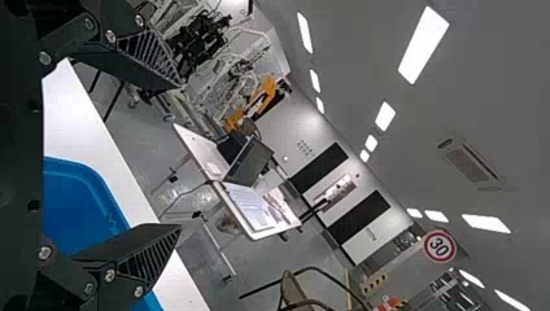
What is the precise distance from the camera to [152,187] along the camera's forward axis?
217.8cm

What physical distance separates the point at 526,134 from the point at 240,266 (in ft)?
9.33

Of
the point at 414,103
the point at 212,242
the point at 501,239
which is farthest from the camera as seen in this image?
the point at 501,239

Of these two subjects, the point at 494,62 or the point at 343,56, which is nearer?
the point at 494,62

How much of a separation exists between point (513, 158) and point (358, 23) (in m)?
2.38

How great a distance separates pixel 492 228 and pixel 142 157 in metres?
5.09

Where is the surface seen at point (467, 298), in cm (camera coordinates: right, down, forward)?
(572.0, 440.5, 849.0)

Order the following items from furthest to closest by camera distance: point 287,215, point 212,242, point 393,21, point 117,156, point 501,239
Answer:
point 501,239, point 393,21, point 212,242, point 287,215, point 117,156

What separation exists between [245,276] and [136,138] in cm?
155.9

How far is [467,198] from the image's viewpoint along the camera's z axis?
4530mm

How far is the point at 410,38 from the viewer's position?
9.908ft

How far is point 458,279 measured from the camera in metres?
8.53

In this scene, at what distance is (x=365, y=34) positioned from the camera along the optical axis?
376.1 cm

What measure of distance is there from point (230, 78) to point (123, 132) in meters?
2.39

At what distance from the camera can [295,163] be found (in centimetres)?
828.2

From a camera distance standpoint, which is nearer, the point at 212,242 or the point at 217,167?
the point at 217,167

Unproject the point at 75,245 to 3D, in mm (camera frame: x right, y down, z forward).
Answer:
(-211, 95, 289)

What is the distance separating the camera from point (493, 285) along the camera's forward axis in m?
6.40

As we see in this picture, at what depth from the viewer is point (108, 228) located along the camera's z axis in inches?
11.50

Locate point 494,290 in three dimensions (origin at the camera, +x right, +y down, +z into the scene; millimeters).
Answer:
(5131, 3266, 6659)

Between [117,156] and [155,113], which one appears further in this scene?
[155,113]

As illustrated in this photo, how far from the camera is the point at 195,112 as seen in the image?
4.79 metres

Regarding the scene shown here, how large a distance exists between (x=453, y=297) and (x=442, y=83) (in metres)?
8.32
